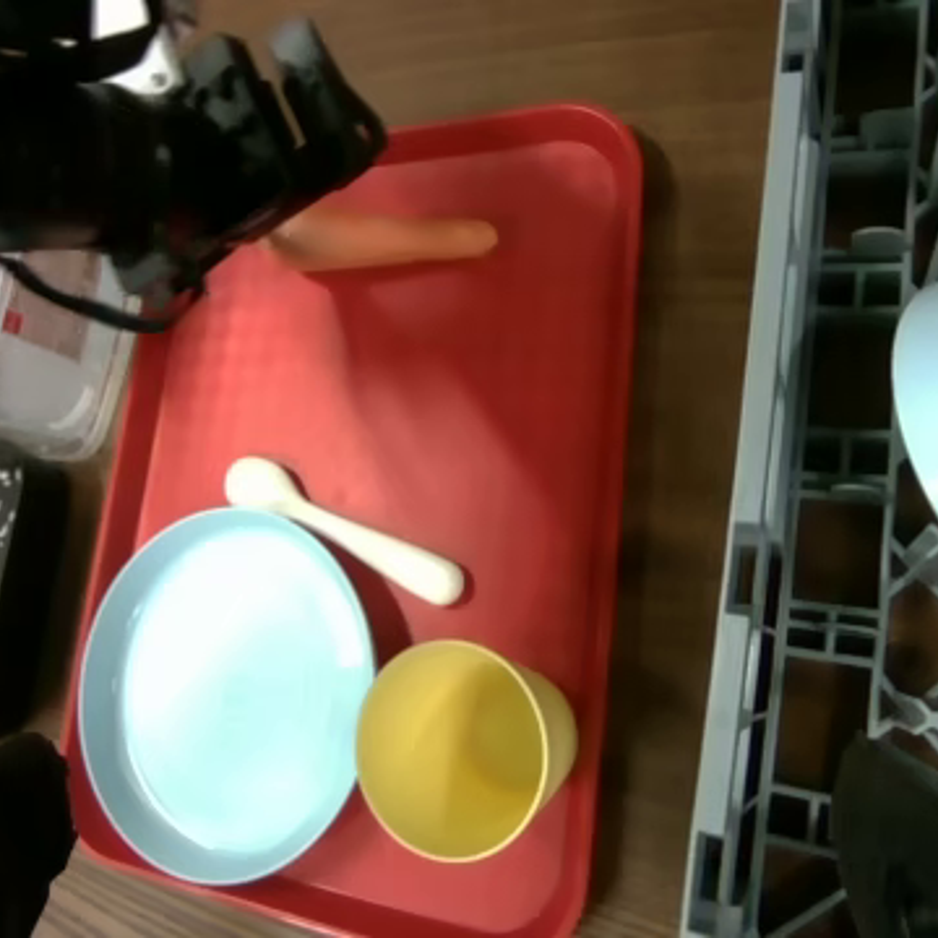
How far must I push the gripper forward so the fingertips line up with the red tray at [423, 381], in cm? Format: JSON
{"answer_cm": 34.7}
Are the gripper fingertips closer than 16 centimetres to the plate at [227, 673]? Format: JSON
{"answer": false}
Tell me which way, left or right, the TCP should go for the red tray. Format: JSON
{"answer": "left"}
